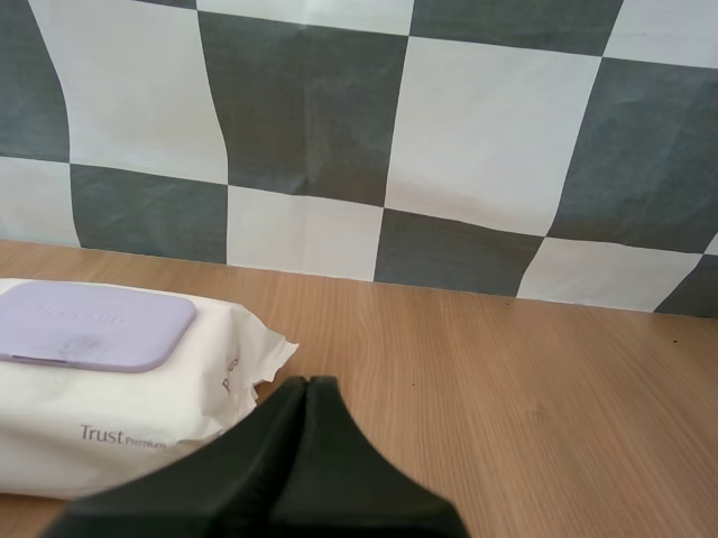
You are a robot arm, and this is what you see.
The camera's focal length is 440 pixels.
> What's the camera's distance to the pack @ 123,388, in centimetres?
Its depth is about 20.7cm.
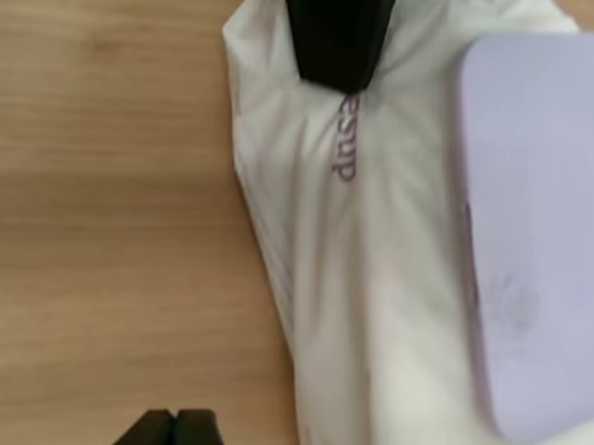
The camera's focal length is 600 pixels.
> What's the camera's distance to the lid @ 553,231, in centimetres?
Its depth is about 17.7cm.
